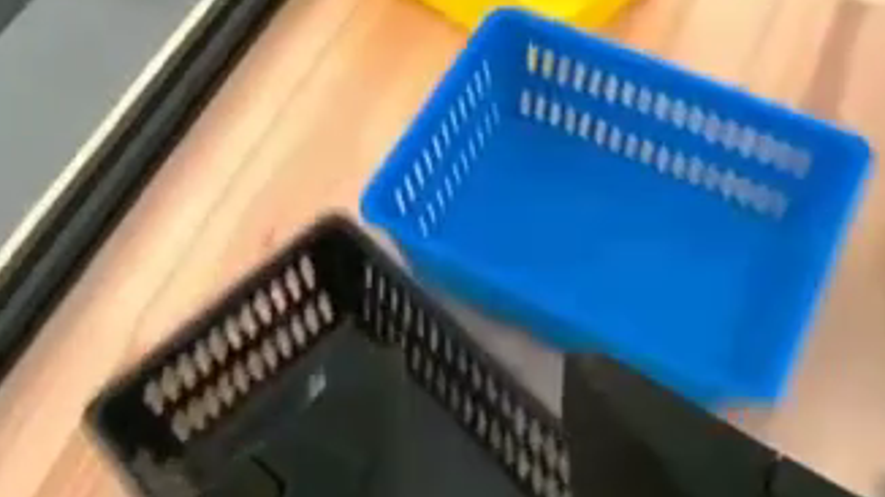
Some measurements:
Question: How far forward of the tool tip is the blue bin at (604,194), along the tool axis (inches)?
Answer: The blue bin at (604,194): 10.2 inches.

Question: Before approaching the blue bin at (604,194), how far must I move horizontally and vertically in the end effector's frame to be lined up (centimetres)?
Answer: The sideways and vertical offset from the gripper's axis to the blue bin at (604,194) is 7.1 centimetres right and 5.2 centimetres down.

